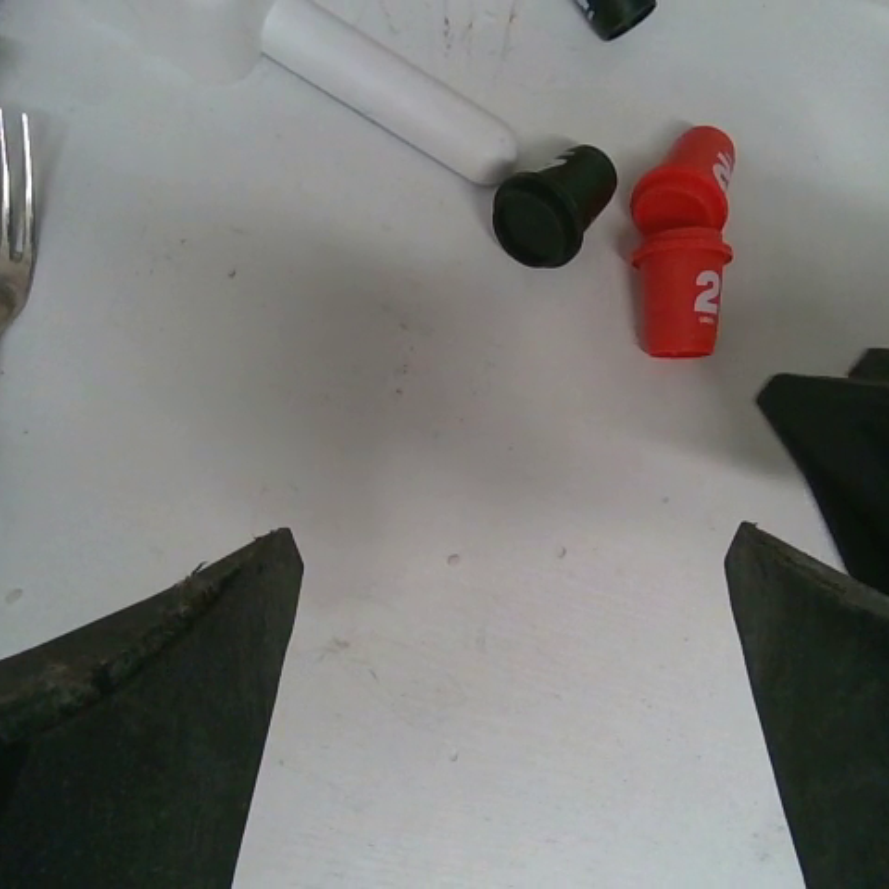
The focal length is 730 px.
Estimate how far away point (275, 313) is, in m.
0.25
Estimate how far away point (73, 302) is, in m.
0.24
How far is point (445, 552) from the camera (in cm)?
24.9
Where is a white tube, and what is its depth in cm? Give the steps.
Position in the image: (308, 41)
Edge pixels: (372, 119), (406, 64)
Size in pixels = sqrt((406 - 372)^2 + (119 - 64)^2) = 65 px
Real size: about 2.3 cm
Distance = focal length * real size / size in pixels = 730 * 2.3 / 65 = 25.8 cm
